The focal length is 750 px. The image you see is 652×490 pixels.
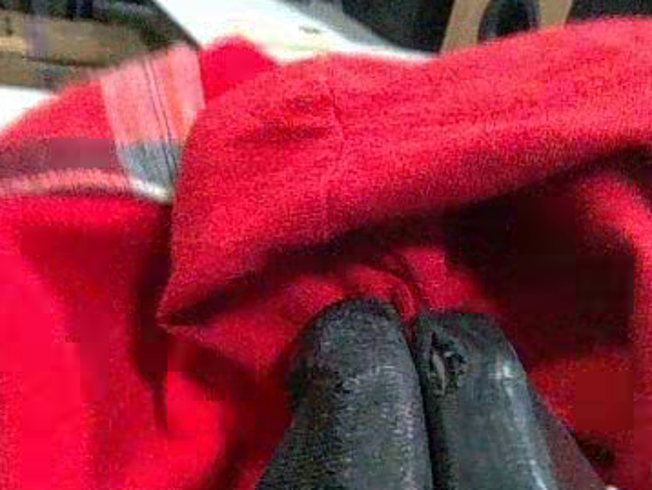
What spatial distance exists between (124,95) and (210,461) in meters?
0.06

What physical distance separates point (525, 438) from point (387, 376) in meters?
0.01

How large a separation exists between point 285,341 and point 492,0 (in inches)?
34.93

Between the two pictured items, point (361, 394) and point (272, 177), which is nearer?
point (361, 394)

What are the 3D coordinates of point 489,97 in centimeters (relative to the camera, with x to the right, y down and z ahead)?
(2.2, -1.9, 9.8)

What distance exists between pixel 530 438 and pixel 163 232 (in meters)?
0.06

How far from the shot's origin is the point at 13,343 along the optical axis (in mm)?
93

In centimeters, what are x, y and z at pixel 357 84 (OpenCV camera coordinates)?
(0.5, -2.3, 10.6)

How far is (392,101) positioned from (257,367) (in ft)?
0.13

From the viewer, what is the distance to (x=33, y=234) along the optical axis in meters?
0.10

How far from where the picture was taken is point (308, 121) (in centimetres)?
10.0

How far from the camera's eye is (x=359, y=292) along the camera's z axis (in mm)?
99

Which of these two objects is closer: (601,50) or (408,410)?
(408,410)

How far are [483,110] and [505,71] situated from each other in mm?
11

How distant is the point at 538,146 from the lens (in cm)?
8.7

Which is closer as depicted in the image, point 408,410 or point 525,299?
point 408,410

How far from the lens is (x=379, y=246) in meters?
0.10

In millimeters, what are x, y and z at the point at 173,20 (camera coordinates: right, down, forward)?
(-176, -258, 872)

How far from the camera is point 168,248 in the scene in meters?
0.10

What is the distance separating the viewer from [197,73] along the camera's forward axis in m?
0.12

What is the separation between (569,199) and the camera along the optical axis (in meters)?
0.10
